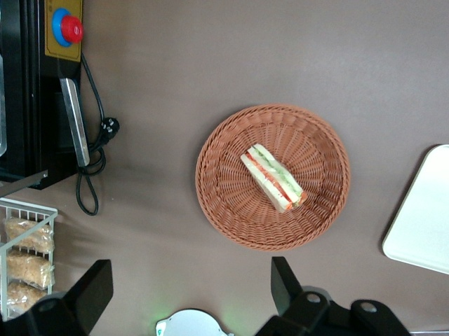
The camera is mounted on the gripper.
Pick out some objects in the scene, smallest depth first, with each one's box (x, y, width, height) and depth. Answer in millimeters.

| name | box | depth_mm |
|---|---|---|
| black machine | [0, 0, 85, 189] | 445 |
| sandwich | [241, 144, 66, 69] | 478 |
| brown wicker basket | [196, 104, 154, 147] | 540 |
| white tray | [383, 145, 66, 129] | 586 |
| packaged bread | [5, 218, 49, 36] | 604 |
| packaged bread | [7, 250, 47, 40] | 609 |
| packaged bread | [7, 282, 40, 32] | 615 |
| white wire rack | [0, 198, 58, 123] | 619 |

